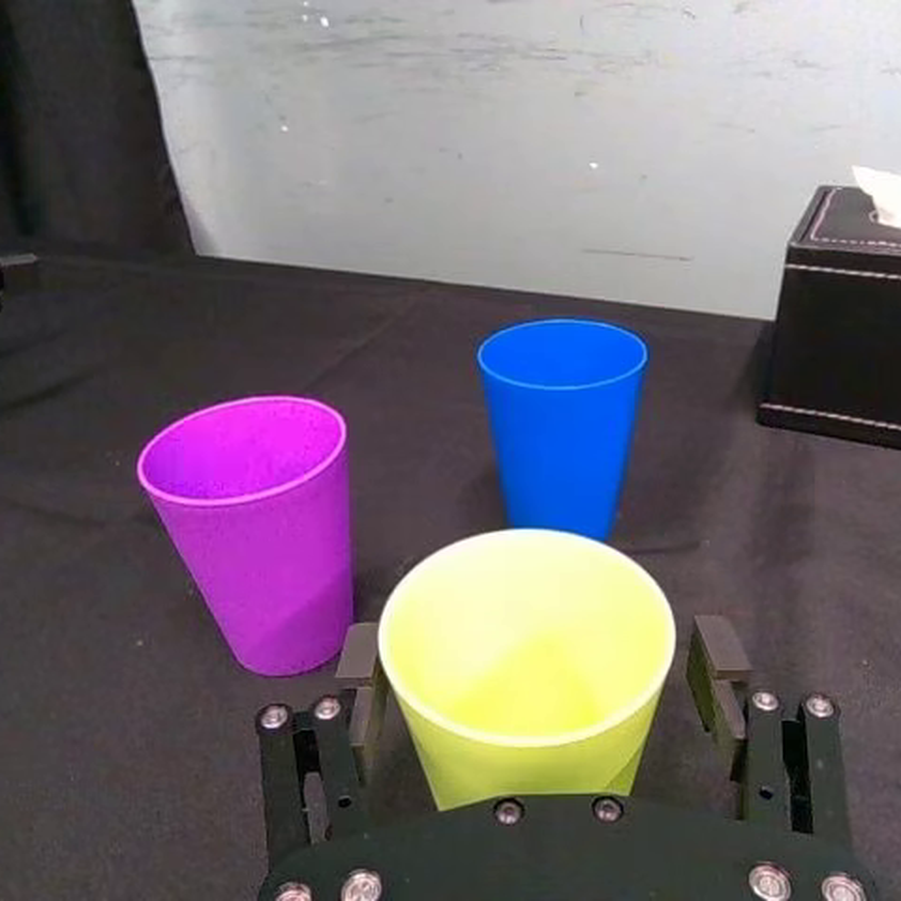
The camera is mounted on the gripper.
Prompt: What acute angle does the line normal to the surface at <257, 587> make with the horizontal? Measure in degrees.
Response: 8 deg.

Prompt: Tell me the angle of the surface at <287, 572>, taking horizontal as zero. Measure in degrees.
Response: 82 deg.

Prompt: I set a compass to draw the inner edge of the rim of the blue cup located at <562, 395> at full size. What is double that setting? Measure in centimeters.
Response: 6.0 cm.

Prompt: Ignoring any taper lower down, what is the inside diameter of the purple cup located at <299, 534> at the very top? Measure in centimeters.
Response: 5.9 cm.

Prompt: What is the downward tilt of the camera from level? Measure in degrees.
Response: 31 deg.

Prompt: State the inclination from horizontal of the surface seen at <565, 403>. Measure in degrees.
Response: 86 deg.

